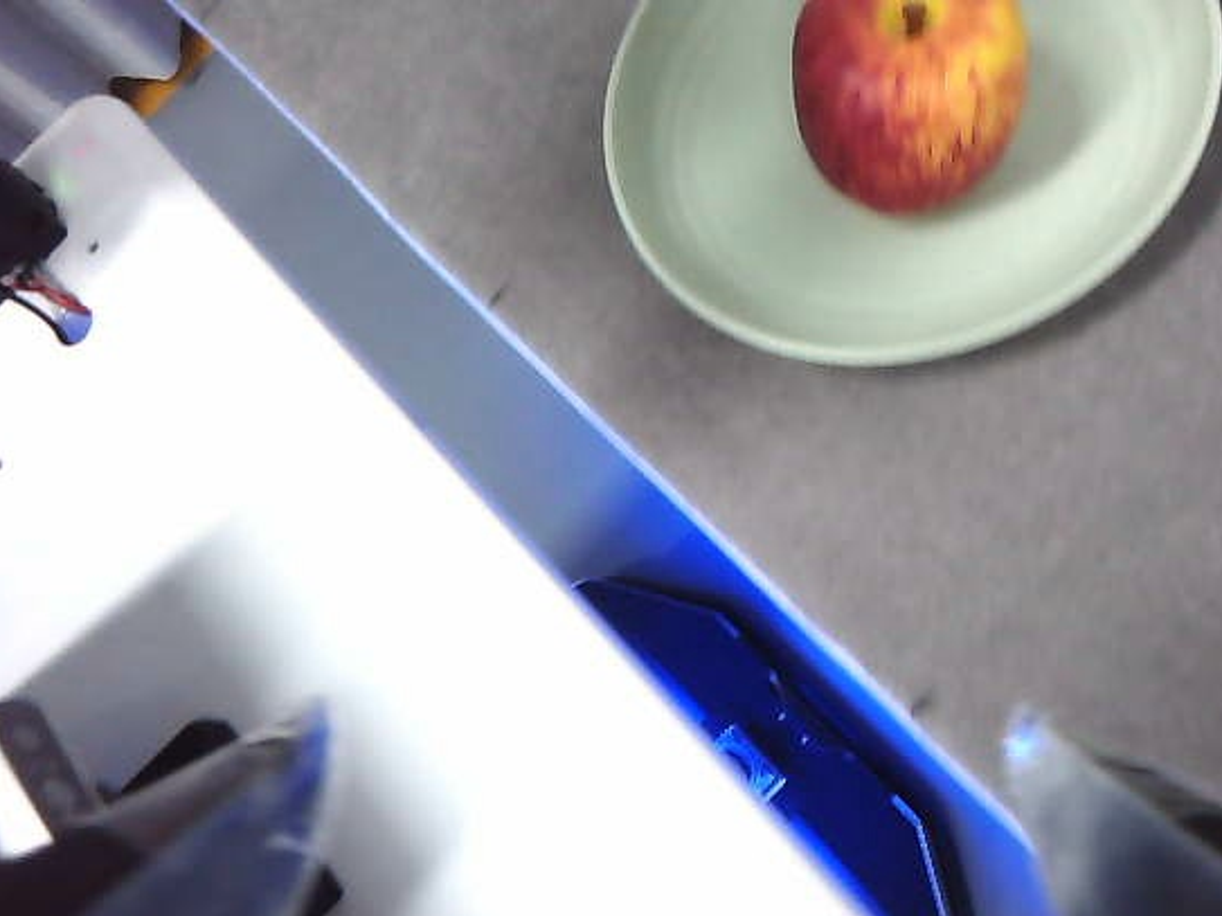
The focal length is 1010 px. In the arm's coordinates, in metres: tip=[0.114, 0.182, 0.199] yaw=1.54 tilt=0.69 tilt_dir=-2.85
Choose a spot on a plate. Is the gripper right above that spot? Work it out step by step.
Plate: pixel (752, 205)
Where the gripper would land: (902, 820)
Error right in the picture ≈ -0.021 m
Error up in the picture ≈ 0.204 m
Picture right, in the arm's axes = (cos(yaw), sin(yaw)) = (cos(1.54), sin(1.54)) = (0.031, 1.000)
Picture up, in the arm's axes = (-sin(yaw), cos(yaw)) = (-1.000, 0.031)
Move = error right × picture right + error up × picture up = -0.021 × (0.031, 1.000) + 0.204 × (-1.000, 0.031) = (-0.205, -0.015) m
New position = tip + move = (0.114, 0.182) + (-0.205, -0.015) = (-0.091, 0.167) m
Distance to move = √((-0.205)² + (-0.015)²) = 0.206 m
Lined up (within 0.02 m)? 0.206 ≥ 0.02, so no
